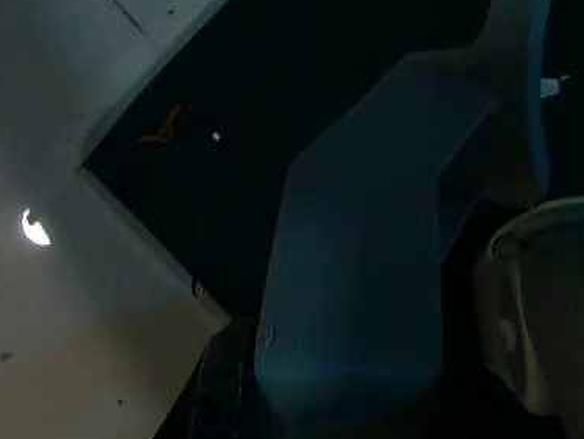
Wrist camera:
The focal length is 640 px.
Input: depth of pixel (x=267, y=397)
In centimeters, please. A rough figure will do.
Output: 8 cm.
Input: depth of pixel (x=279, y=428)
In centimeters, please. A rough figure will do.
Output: 9 cm.
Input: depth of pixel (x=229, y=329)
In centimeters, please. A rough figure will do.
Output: 9 cm.
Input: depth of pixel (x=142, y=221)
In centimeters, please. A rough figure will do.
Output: 56 cm.
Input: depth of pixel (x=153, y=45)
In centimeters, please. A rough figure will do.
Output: 54 cm.
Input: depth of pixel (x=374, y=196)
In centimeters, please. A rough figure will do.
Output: 11 cm.
